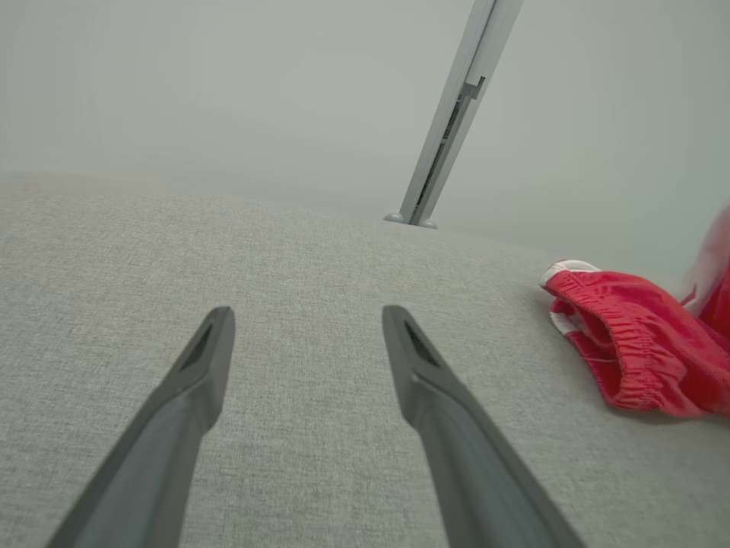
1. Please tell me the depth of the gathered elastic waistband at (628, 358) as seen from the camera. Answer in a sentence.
The distance between the lens and the gathered elastic waistband at (628, 358) is 23.1 cm.
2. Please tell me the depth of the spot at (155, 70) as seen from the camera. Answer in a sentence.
The distance between the lens and the spot at (155, 70) is 58.8 cm.
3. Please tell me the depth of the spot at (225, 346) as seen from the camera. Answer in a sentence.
The distance between the lens and the spot at (225, 346) is 8.9 cm.
